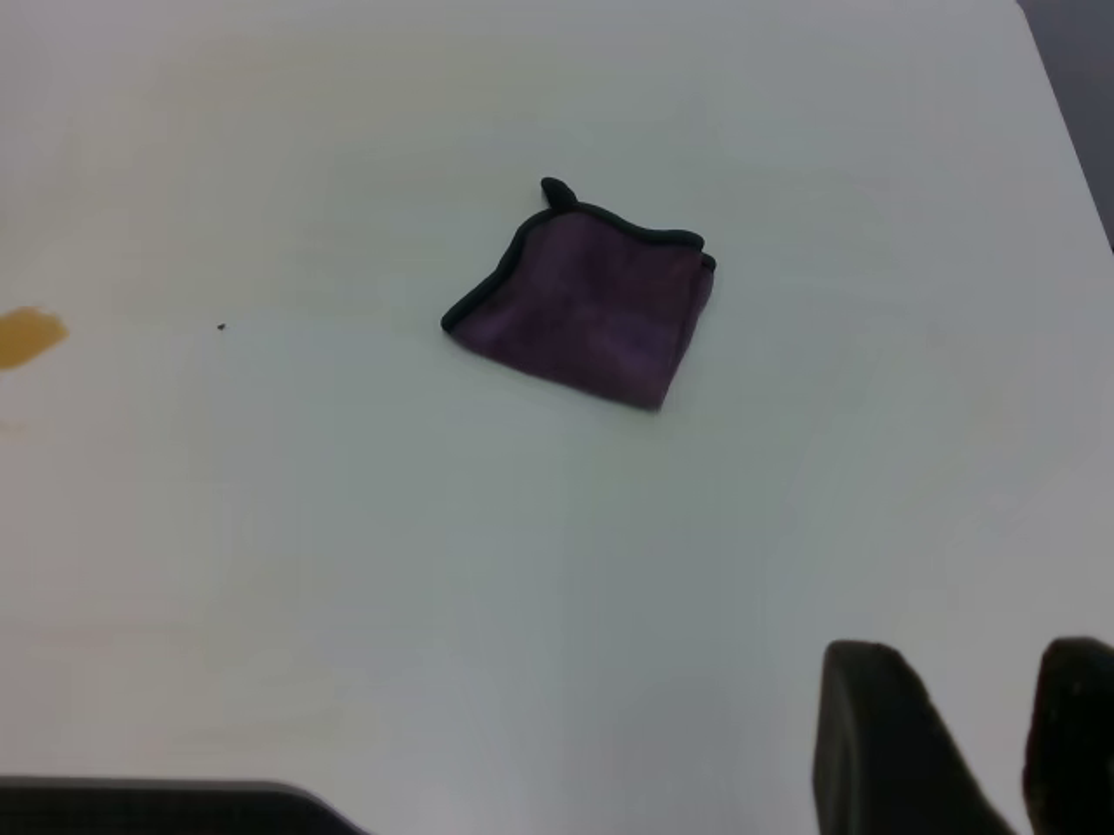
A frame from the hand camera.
Does the rag have a width below 28 cm? (Y/N)
Y
The stain is where the rag has to end up. Which way does it move, left or right?
left
